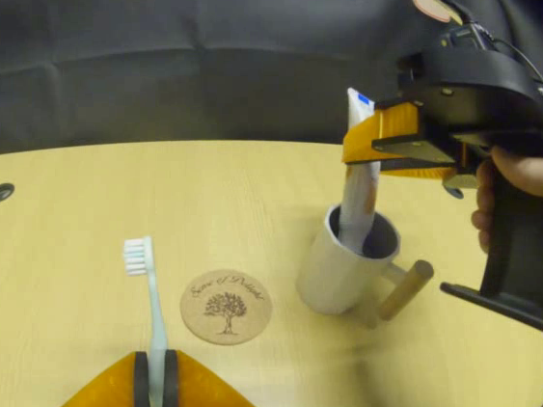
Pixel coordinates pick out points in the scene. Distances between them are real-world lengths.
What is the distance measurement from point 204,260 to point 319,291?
140 mm

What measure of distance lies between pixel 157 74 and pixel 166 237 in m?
0.43

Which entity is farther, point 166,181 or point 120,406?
point 166,181

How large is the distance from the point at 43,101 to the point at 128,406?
0.71 metres

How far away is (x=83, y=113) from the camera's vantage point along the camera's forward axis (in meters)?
0.56

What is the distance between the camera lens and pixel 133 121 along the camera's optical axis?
1.986ft

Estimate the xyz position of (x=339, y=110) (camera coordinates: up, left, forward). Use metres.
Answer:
(0.248, -0.181, 0.703)

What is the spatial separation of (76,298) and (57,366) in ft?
0.30

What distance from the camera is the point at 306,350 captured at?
11.12 inches

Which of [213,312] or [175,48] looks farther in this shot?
[175,48]

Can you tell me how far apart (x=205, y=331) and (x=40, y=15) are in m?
0.73

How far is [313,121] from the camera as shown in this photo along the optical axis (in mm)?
707

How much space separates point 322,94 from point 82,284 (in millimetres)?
650

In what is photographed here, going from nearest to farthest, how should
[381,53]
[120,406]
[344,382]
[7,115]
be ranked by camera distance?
[120,406] → [344,382] → [7,115] → [381,53]

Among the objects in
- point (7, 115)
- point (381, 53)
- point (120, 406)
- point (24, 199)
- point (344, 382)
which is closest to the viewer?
point (120, 406)

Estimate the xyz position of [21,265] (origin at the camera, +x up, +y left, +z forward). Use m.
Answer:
(-0.084, 0.291, 0.266)

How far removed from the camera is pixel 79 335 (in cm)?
22.9

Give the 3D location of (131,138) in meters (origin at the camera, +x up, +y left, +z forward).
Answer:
(0.174, 0.305, 0.625)

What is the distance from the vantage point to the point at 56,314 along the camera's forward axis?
0.24 m

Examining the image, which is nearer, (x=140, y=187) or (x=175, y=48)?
(x=140, y=187)

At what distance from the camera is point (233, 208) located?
43.5cm

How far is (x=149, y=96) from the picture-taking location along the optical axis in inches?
23.13

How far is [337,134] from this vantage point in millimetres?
737
